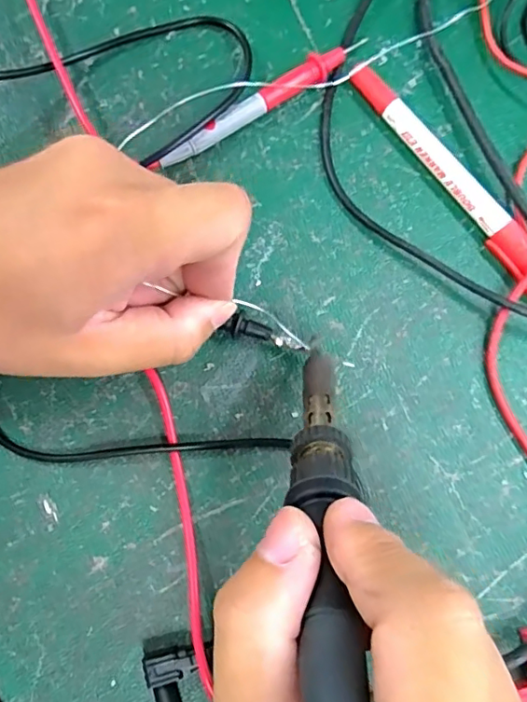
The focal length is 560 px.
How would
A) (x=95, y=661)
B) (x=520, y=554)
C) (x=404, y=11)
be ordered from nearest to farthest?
1. (x=95, y=661)
2. (x=520, y=554)
3. (x=404, y=11)

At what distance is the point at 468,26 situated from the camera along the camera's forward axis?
29.2 cm

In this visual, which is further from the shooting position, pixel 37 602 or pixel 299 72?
pixel 299 72

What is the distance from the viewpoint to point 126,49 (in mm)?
275

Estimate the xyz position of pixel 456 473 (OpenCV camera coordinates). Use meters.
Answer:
(0.080, 0.052, 0.239)

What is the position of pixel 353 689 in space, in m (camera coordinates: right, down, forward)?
(0.019, 0.071, 0.114)

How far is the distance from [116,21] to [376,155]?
0.14 metres

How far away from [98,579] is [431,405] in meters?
0.16

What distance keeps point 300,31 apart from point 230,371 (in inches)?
6.80

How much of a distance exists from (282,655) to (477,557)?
135mm

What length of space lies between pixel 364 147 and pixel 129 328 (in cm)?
15.1

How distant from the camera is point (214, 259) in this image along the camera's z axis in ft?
0.60

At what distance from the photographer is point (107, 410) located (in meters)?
0.23

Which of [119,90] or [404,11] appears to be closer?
[119,90]

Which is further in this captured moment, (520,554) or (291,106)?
(291,106)

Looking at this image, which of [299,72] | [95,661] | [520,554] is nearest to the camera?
[95,661]

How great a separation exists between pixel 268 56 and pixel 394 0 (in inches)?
2.71

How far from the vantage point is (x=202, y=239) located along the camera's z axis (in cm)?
16.8

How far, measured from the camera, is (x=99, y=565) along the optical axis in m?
0.21

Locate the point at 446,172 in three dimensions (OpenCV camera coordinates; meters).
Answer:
(0.080, -0.078, 0.263)

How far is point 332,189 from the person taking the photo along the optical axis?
26.6 cm

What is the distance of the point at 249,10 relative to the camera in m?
0.29

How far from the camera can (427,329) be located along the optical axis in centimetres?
25.3
